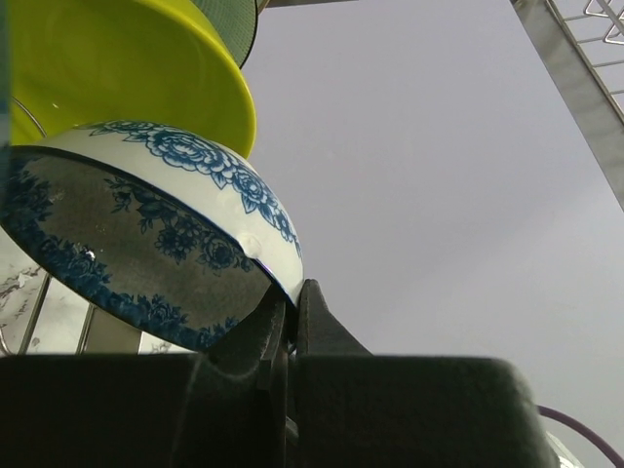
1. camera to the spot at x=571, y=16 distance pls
29cm
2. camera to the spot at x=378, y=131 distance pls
61cm
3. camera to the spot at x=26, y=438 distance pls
3cm
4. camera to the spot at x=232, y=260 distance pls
16cm
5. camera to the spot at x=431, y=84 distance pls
60cm
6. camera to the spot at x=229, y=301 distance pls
17cm
